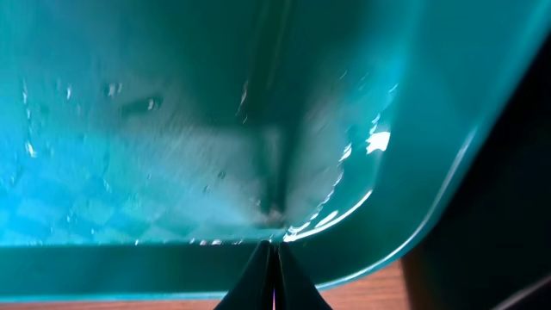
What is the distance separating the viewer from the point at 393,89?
0.249 feet

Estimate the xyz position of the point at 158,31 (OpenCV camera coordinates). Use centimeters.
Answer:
(-2.7, -2.9, 6.6)

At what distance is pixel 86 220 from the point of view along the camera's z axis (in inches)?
4.16

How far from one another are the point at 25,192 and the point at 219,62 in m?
0.09

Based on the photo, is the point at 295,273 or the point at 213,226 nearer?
the point at 295,273

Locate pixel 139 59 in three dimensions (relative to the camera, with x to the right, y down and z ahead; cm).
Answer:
(-3.4, -2.4, 7.0)

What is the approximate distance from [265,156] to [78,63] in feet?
0.18

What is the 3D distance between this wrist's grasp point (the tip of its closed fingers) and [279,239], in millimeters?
20

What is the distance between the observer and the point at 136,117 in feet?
0.26

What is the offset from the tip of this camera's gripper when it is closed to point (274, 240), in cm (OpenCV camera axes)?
(0.1, 0.1, 2.0)

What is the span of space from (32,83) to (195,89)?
4.3 cm

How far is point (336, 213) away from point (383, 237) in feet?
0.06

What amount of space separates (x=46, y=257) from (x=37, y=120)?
6.8 cm

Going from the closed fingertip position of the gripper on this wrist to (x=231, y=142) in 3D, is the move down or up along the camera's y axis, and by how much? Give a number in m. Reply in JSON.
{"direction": "up", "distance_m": 0.038}

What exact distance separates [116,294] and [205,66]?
0.10 meters

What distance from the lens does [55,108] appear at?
7.8 centimetres

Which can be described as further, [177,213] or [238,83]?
[177,213]

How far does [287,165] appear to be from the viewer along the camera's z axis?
0.09 m

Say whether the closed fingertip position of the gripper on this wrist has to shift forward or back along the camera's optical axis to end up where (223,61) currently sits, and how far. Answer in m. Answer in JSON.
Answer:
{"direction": "back", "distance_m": 0.024}

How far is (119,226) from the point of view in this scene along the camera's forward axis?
109mm

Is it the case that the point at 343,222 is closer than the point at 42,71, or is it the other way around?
the point at 42,71

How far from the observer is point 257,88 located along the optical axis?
7.5 centimetres

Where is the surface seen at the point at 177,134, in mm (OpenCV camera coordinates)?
(-29, -6, 84)

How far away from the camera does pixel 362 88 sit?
76 mm

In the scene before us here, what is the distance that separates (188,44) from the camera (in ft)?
0.22
